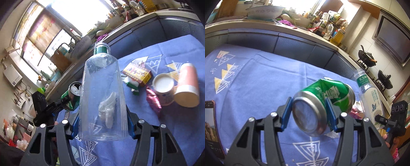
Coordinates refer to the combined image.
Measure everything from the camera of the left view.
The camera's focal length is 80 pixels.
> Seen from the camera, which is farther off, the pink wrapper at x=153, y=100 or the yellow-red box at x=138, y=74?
The yellow-red box is more distant.
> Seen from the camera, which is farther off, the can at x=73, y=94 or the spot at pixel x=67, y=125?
The can at x=73, y=94 is more distant.
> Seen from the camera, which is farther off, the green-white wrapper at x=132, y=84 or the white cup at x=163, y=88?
The green-white wrapper is more distant.
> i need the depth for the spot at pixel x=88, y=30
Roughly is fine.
I'd say 99 cm.
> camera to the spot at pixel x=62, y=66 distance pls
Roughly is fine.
120 cm.
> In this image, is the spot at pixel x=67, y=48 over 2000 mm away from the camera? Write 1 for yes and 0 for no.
0
